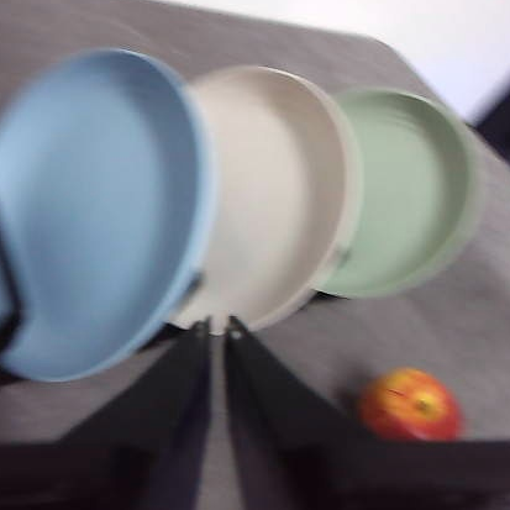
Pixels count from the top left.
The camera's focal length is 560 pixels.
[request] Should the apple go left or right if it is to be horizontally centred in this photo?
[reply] Left
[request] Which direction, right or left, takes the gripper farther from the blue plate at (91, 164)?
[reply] Right
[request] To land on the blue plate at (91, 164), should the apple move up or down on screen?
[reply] Up
